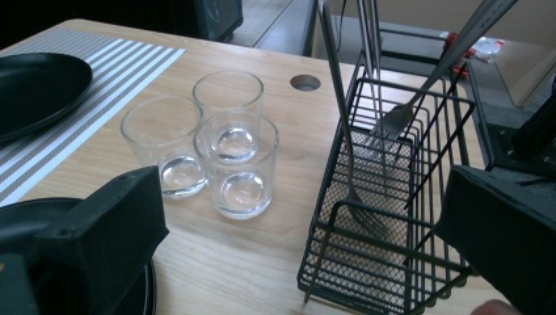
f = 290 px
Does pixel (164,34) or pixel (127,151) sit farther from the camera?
pixel (164,34)
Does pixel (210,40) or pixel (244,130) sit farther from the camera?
pixel (210,40)
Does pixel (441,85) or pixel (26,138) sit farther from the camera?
pixel (441,85)
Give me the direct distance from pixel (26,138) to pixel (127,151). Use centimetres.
13.8
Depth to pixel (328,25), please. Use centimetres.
15.3
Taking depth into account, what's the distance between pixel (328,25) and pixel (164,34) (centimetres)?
52.3
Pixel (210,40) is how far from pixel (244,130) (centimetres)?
162.9
